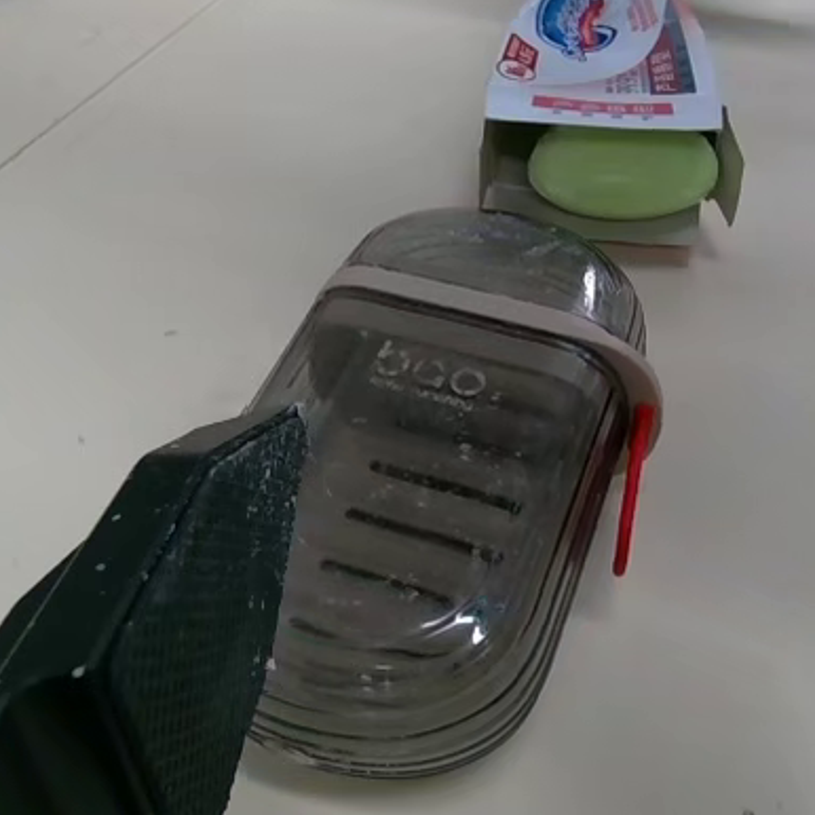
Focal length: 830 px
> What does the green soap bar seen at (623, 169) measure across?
0.022 m
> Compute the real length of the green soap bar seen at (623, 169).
close to 0.048 m
